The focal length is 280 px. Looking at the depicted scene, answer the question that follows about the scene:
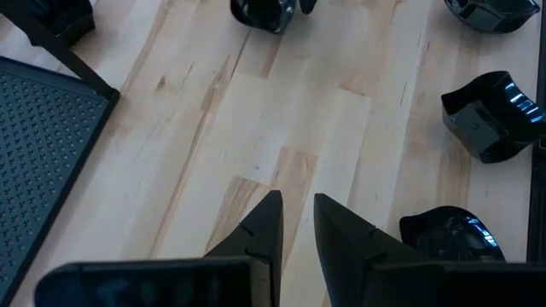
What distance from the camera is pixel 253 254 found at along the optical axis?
60mm

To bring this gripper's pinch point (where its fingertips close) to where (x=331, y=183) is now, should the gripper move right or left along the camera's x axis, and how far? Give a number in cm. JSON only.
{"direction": "right", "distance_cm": 5.2}

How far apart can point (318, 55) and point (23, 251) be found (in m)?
0.402

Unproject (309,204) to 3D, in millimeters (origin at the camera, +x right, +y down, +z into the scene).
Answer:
(37, 52, 301)

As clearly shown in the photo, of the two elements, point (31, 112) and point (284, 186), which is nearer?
point (284, 186)

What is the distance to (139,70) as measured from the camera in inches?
14.00

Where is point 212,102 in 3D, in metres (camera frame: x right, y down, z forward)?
(-0.077, -0.065, 0.339)

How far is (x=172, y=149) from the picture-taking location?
323 millimetres

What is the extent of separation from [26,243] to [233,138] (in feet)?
0.816

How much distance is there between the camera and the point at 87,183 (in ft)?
1.032

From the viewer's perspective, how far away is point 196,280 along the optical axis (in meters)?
0.035

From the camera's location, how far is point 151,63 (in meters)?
0.358

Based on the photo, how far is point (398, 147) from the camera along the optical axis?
316 millimetres

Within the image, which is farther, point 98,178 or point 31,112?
point 31,112

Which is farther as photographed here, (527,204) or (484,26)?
(484,26)

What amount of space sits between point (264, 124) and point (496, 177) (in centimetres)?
26.6

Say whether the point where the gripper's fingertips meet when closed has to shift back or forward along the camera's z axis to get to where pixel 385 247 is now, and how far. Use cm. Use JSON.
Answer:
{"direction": "back", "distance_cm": 4.5}

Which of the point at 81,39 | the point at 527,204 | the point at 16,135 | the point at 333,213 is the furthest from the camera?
the point at 81,39

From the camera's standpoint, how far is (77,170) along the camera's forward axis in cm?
31.9

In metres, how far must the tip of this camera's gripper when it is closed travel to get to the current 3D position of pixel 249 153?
0.215

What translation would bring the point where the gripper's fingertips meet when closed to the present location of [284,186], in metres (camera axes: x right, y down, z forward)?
(0.000, 0.015, 0.198)

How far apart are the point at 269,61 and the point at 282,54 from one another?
0.82 inches

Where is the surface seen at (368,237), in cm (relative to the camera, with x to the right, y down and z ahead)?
(2.3, 2.0, 6.9)

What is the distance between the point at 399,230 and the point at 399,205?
0.088ft

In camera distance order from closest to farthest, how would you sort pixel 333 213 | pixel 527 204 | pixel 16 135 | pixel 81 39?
pixel 333 213 < pixel 527 204 < pixel 16 135 < pixel 81 39

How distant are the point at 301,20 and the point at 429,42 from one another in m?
0.168

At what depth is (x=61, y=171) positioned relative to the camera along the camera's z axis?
0.314 meters
